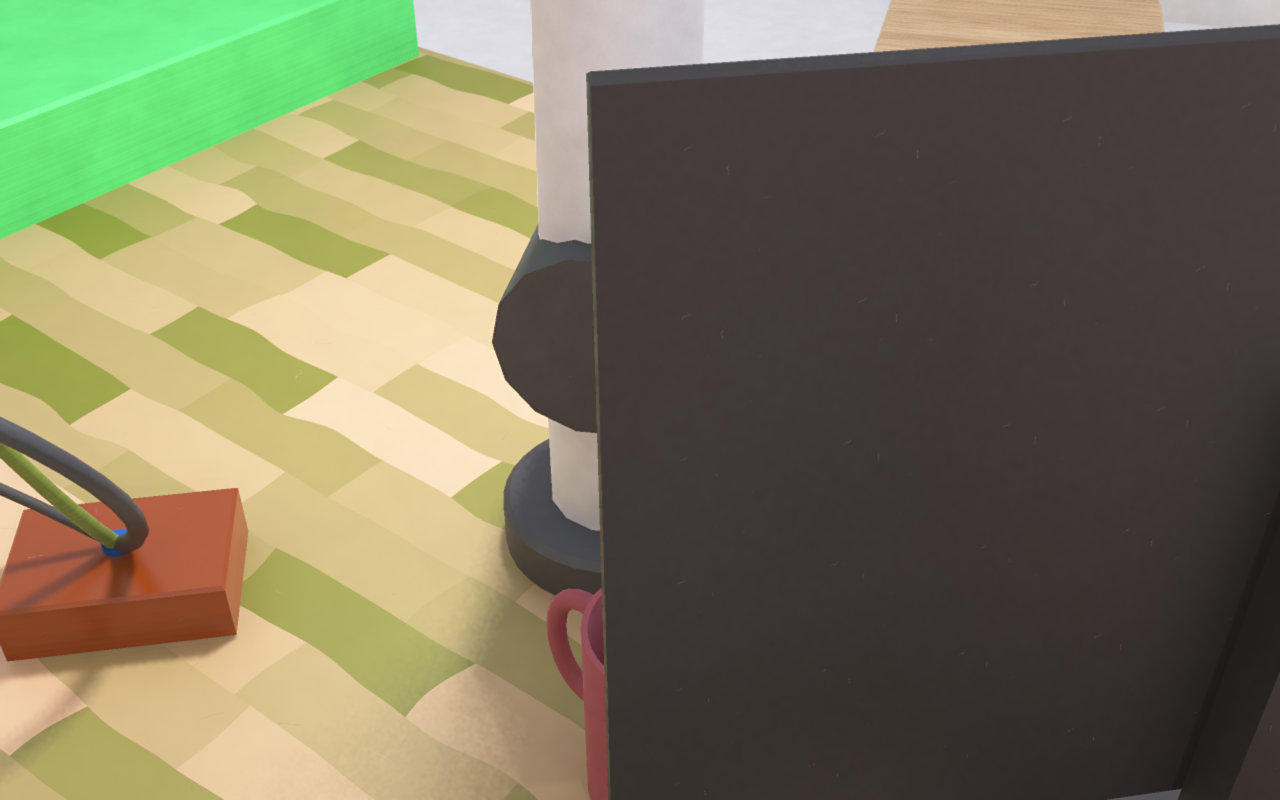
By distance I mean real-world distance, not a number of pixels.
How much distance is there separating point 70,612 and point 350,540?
16.0 cm

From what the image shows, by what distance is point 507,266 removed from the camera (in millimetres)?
1056

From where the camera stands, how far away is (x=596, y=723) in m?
0.598

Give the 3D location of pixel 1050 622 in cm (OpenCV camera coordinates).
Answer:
(14.7, 8.0, 48.0)

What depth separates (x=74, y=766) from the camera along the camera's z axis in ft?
2.183

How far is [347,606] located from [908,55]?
0.514 meters

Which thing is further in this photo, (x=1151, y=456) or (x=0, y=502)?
(x=0, y=502)

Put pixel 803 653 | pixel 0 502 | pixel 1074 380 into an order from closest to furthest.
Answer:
pixel 1074 380 → pixel 803 653 → pixel 0 502

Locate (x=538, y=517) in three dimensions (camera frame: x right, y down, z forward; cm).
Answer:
(-5.8, 6.7, 76.2)

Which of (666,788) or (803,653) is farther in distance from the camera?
(666,788)

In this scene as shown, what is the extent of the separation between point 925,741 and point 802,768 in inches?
1.90

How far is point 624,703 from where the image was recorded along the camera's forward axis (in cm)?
46.9

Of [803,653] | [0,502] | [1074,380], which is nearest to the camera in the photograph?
[1074,380]

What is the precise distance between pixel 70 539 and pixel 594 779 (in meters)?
0.334

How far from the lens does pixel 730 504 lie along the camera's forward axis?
0.422m

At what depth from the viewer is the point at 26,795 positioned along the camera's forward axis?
652mm

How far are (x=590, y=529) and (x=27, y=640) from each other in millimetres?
306

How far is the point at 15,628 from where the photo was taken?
2.319 ft

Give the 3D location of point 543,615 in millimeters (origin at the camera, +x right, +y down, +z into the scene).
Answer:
(-54, 120, 748)

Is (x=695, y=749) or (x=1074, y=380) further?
(x=695, y=749)

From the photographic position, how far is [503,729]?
68.3 cm

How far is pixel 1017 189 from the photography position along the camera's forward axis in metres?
0.370

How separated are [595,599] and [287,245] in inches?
23.12
